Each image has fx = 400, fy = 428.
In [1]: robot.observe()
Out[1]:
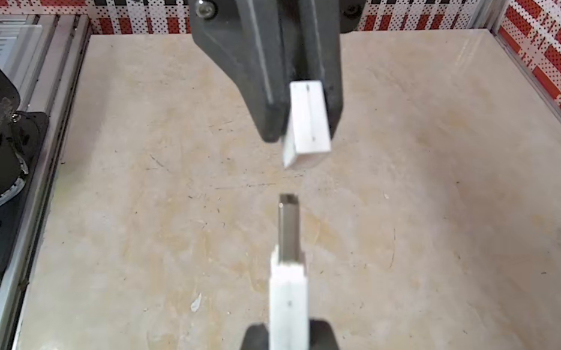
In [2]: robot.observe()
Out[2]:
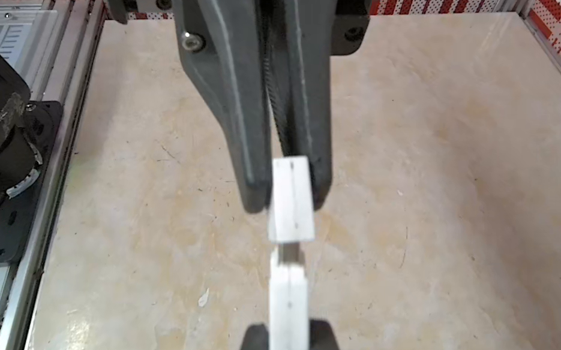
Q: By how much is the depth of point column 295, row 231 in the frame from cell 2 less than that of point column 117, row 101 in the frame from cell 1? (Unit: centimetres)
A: 46.9 cm
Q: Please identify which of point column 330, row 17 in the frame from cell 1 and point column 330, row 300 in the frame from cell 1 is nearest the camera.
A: Point column 330, row 17 in the frame from cell 1
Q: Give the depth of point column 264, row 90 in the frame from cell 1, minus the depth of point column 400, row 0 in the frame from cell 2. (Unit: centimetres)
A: -62.0 cm
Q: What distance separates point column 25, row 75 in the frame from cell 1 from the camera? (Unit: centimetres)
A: 56.2 cm
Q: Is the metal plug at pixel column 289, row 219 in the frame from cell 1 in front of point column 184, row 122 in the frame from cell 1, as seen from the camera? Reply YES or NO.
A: YES
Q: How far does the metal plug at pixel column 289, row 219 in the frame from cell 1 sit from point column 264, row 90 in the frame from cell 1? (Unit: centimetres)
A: 3.0 cm
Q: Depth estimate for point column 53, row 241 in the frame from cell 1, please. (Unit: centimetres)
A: 43.5 cm
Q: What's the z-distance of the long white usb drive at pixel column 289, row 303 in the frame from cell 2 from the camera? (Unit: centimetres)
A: 8.6 cm
